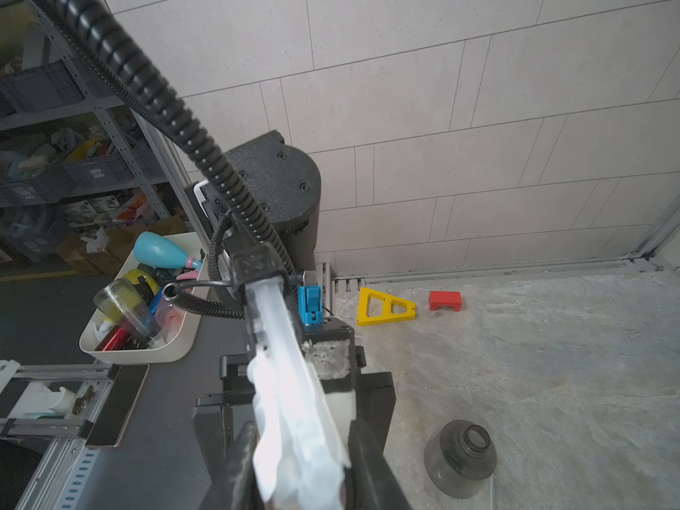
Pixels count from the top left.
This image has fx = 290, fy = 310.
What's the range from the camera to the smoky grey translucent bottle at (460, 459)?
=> Roughly 15.0 inches.
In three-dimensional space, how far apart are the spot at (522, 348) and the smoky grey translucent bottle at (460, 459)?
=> Around 11.7 inches.
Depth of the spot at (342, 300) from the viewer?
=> I'd say 27.8 inches.
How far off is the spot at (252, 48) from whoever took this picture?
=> I'd estimate 18.4 inches.
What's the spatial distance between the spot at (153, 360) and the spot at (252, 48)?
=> Approximately 24.4 inches.
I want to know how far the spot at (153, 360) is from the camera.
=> 23.4 inches.
